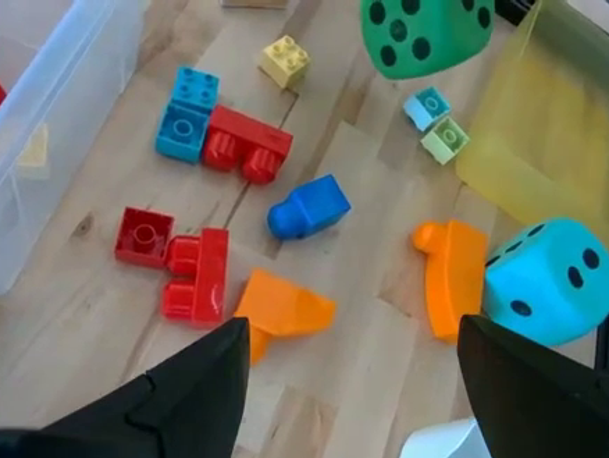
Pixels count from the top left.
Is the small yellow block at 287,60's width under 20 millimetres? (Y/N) N
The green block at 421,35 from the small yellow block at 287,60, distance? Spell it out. one hundred fourteen millimetres
